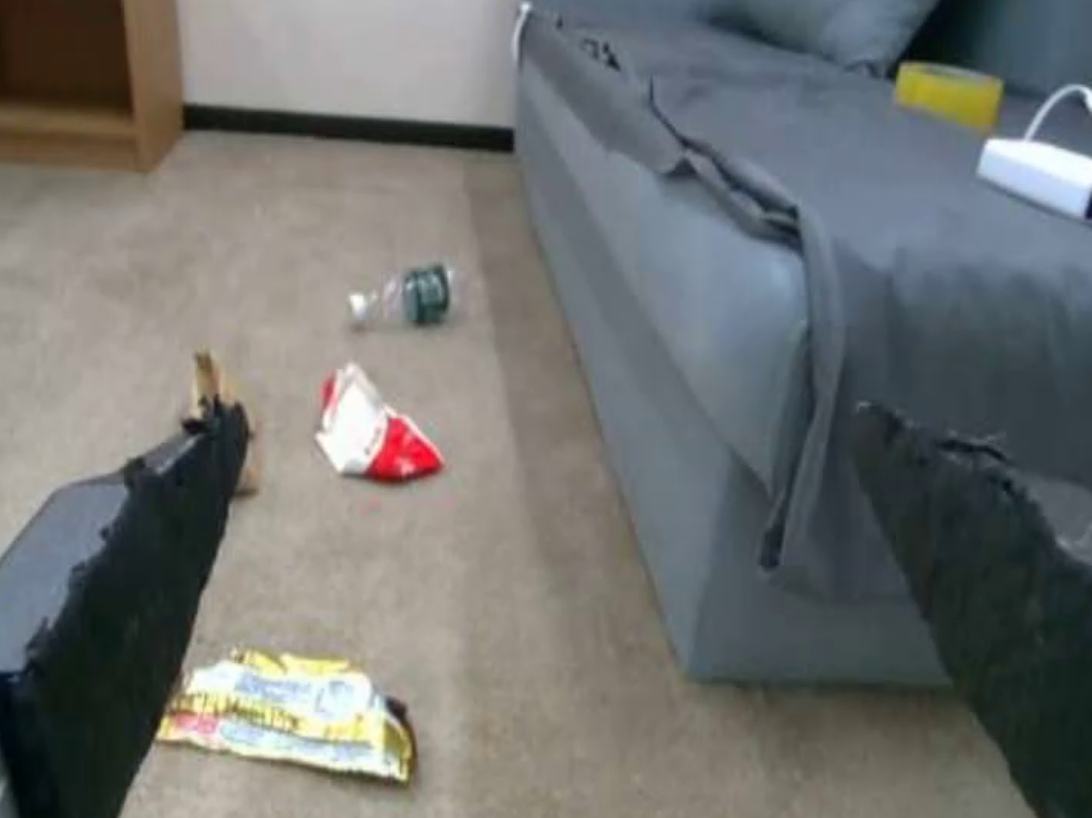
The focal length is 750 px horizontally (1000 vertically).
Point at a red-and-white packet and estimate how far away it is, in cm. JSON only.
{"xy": [366, 440], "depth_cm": 83.0}
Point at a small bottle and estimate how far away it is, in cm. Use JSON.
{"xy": [412, 297], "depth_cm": 110.6}
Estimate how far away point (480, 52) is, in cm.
185.0
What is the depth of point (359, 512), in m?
0.784
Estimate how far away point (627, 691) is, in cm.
63.3
